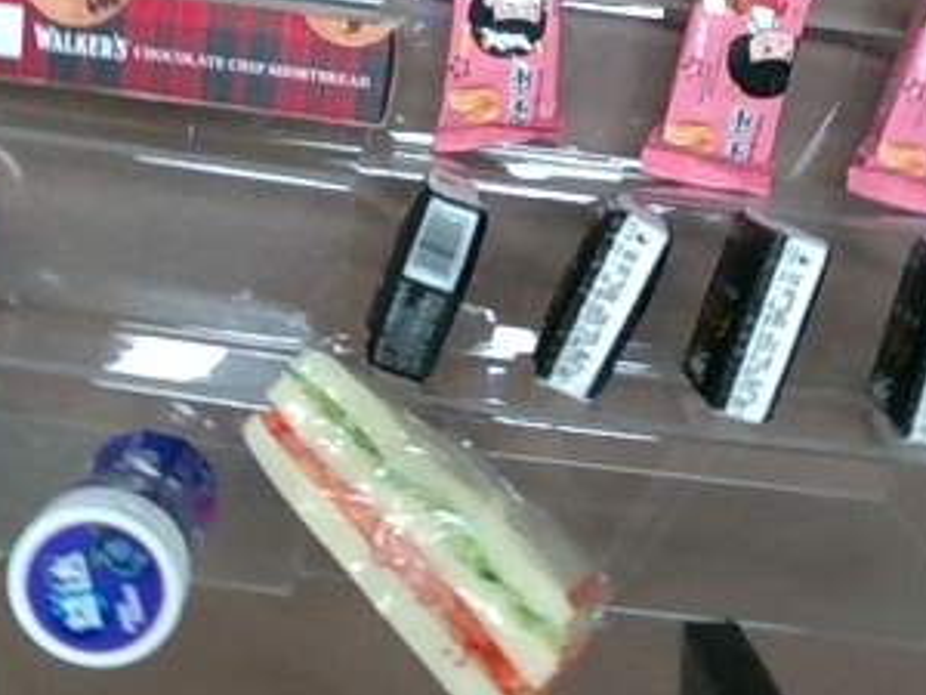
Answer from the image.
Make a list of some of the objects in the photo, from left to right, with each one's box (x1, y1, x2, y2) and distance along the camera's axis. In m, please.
- white plastic bottle: [6, 429, 216, 670], 0.373 m
- small black box: [367, 170, 488, 383], 0.450 m
- small black box: [534, 195, 670, 398], 0.449 m
- small black box: [685, 213, 830, 423], 0.446 m

